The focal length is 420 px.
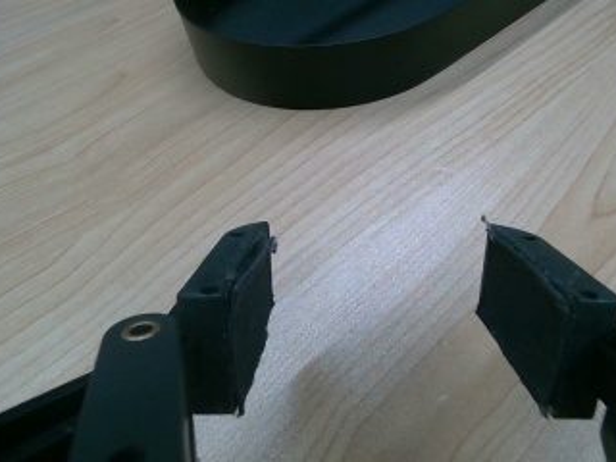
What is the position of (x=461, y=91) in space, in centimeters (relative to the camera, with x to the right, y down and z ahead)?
(6.9, -6.3, 18.4)

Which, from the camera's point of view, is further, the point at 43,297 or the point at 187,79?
the point at 187,79

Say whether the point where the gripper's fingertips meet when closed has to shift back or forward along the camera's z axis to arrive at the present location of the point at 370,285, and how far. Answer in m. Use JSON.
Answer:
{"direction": "forward", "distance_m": 0.021}

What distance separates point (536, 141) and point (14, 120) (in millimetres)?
242

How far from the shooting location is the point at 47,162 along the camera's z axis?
0.19 m

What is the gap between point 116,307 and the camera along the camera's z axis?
0.466ft

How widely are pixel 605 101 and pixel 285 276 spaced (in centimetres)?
15.3

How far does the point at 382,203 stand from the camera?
0.15 m

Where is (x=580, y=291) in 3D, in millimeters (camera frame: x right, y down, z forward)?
(45, 10, 66)

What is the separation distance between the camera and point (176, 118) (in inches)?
7.84

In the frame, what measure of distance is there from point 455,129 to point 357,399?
0.12m

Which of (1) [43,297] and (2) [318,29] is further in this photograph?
(2) [318,29]

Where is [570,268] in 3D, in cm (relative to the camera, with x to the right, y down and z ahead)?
(4.8, 0.7, 7.4)

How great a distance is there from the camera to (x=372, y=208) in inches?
5.98

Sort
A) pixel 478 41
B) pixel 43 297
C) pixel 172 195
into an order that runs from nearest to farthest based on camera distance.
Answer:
pixel 43 297, pixel 172 195, pixel 478 41

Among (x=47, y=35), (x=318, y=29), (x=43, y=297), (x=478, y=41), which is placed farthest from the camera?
(x=47, y=35)

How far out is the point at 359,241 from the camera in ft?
0.47

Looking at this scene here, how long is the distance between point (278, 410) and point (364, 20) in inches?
7.90

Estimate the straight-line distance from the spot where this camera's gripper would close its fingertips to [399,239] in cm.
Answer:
3.3

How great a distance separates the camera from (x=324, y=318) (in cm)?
12.9

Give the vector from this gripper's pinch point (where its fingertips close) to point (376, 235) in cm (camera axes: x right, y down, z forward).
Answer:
(0.6, -0.6, 3.2)

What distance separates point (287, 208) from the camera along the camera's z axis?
158 mm

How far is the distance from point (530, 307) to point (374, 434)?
0.183 ft

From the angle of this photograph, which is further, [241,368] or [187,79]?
[187,79]

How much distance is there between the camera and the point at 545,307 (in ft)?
0.23

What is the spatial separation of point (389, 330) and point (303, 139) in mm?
92

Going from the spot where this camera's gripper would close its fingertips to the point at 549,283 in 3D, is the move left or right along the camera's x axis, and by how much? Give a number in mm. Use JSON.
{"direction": "right", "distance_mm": 25}
